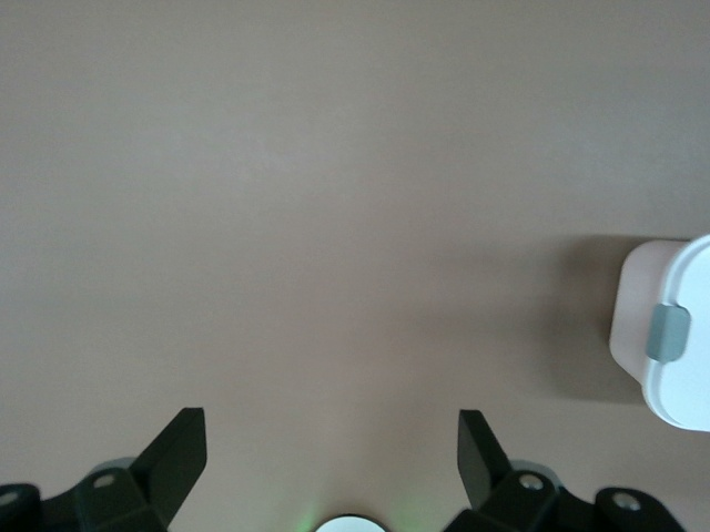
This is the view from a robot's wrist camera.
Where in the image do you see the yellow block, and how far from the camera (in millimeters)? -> no yellow block in view
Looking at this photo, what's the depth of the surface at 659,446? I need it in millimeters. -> roughly 671 millimetres
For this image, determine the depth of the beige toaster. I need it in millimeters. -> beige toaster not found
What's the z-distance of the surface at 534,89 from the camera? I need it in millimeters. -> roughly 586 millimetres
